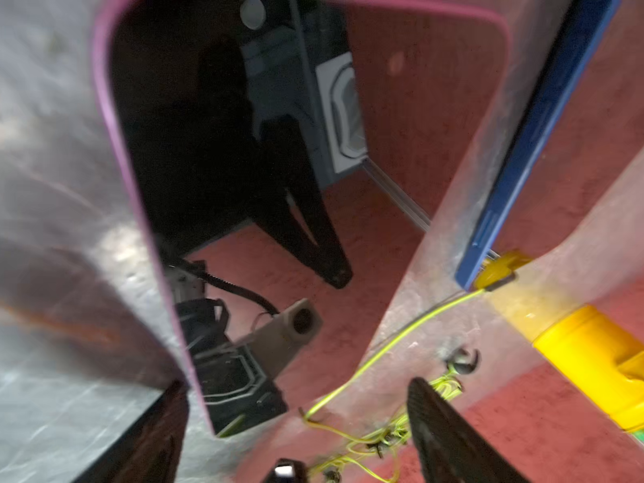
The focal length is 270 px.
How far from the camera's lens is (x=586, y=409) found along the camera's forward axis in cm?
66.5

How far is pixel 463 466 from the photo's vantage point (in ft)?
0.226

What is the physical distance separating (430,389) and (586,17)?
0.098 meters

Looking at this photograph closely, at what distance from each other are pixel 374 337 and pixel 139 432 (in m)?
0.106

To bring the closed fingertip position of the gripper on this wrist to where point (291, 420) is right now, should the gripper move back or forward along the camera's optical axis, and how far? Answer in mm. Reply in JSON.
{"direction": "forward", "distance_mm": 72}

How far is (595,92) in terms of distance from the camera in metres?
0.082

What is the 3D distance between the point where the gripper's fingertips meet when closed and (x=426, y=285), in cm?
7.5

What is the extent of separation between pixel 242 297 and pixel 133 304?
0.027 meters

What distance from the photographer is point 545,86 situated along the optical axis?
78mm

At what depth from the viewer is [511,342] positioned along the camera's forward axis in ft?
1.114

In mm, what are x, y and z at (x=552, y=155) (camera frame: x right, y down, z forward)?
(74, -26, 94)

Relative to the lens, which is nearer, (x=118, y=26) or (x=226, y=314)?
(x=118, y=26)

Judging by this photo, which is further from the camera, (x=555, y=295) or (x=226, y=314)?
(x=555, y=295)

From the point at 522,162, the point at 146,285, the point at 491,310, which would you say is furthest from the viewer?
the point at 491,310

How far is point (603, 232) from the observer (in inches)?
8.62

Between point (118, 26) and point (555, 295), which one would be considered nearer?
point (118, 26)

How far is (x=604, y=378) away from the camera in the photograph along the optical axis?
365mm

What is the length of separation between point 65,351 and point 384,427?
335 mm

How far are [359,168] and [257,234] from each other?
0.097 ft

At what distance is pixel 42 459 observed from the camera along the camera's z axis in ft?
0.268

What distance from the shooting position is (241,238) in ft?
0.209

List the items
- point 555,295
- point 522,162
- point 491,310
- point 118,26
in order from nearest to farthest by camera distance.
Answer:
point 118,26 < point 522,162 < point 491,310 < point 555,295

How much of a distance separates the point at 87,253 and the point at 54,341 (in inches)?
1.05

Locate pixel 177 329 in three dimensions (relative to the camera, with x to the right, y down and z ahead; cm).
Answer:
(-4.1, 2.3, 7.3)

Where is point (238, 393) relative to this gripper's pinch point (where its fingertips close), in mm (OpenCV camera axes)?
(-25, 7, 11)

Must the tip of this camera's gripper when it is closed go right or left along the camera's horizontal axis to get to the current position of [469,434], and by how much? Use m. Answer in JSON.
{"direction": "right", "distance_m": 0.046}

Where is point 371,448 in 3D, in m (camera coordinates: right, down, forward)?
(0.057, 0.230, 0.330)
